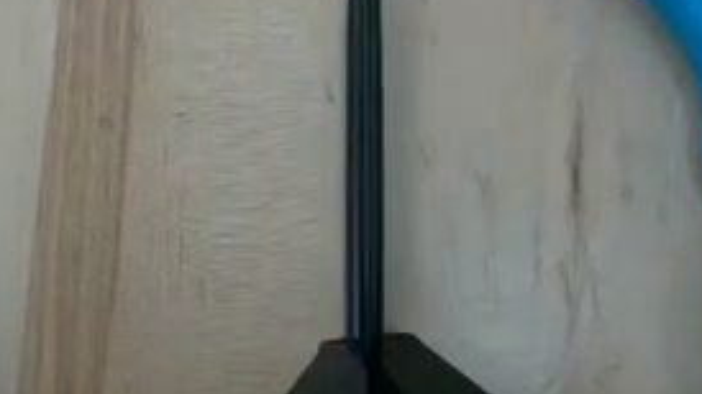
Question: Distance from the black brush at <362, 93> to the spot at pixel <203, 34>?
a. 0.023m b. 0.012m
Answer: a

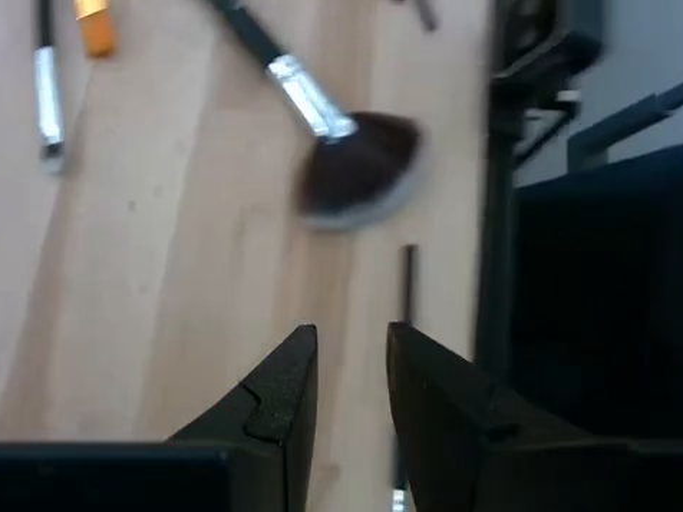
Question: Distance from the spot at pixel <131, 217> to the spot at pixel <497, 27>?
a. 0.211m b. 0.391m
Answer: a

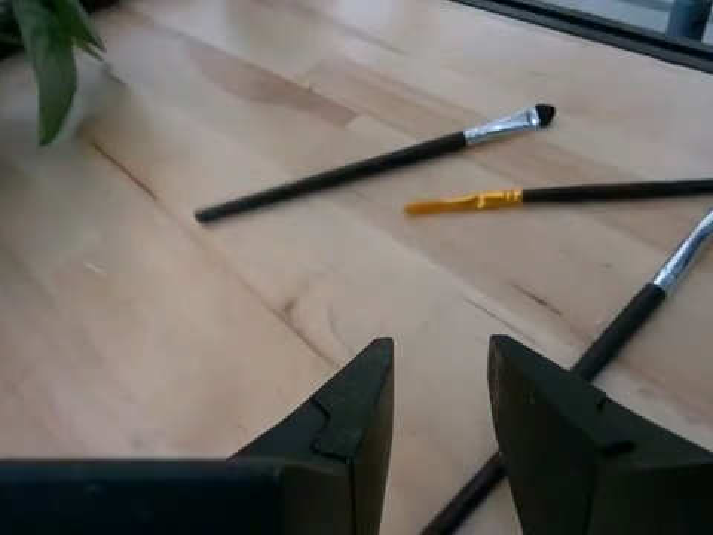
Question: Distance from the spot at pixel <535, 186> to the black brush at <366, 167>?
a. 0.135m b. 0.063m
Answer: b

